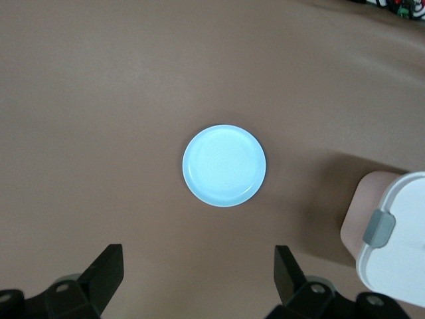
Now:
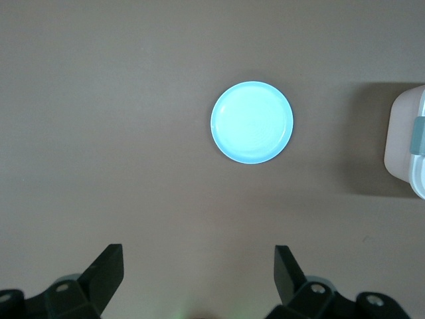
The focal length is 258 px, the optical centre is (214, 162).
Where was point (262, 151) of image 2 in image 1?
[228, 195]
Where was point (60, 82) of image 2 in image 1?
[33, 74]
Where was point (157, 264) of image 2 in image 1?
hidden
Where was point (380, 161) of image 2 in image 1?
[338, 229]
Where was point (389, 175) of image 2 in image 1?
[342, 244]
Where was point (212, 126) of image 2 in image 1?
[184, 160]
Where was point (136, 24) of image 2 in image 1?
[128, 37]
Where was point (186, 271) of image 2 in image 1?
[128, 294]
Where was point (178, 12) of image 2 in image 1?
[175, 36]
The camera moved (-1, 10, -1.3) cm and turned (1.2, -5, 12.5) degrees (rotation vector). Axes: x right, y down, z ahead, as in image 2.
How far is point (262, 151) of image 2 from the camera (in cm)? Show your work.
Match in image 1: (228, 195)
Lens distortion: small
With the camera's turn undone = (228, 195) rotated by (-1.2, 5, -12.5) degrees = (258, 194)
Disparity in y = 194 - 151 = 43 px
Pixels from centre = 194 - 162 = 32 px
Depth = (focal length * move down - pixels from centre * move ahead) / disparity = (258 * 10 - 32 * (-1.3)) / 43 = (2580 - (-41.6)) / 43 = 2621.6 / 43 = 61.0 cm
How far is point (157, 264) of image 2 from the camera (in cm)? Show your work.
Match in image 1: hidden, so can't triangulate
Depth ~ 67.9 cm
